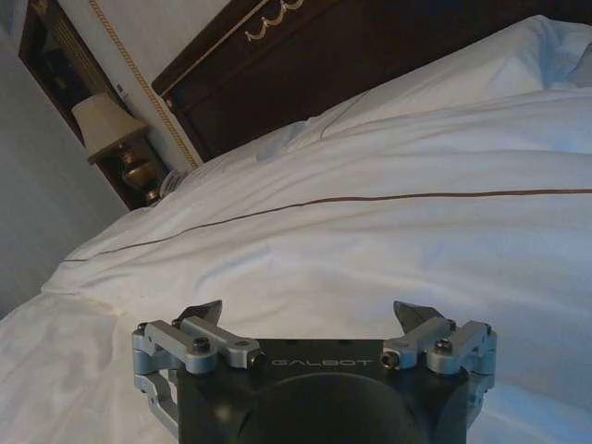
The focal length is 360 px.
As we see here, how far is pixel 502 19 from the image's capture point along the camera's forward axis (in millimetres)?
925

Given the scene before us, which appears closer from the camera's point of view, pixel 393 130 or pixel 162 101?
pixel 393 130

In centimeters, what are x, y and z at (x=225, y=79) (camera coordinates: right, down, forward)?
(-30.1, -67.2, 165.0)

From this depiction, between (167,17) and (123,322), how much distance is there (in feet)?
5.120

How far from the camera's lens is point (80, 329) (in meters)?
0.705

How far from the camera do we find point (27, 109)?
298.6 centimetres

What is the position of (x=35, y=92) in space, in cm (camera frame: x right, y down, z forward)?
(-216.7, -113.6, 303.8)

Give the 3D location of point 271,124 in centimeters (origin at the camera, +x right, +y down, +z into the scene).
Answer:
(-8.9, -46.0, 164.2)

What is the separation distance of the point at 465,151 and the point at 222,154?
163.7cm

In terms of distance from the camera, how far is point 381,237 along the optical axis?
0.312m

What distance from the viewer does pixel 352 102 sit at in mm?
1138

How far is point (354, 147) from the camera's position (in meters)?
0.463

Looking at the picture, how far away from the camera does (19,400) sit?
0.534 metres

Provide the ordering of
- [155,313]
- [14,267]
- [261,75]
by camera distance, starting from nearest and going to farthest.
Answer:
[155,313], [261,75], [14,267]

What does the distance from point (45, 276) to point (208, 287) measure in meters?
3.200

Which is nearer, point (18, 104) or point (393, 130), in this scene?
point (393, 130)

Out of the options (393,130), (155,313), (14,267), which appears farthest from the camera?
(14,267)

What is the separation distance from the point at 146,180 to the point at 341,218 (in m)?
2.220

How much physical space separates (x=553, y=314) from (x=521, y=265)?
0.039 m

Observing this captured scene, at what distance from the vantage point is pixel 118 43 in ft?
6.689

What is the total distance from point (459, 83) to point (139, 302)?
2.400 ft

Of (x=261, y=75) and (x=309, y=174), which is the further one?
(x=261, y=75)

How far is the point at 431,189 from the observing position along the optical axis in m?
0.334
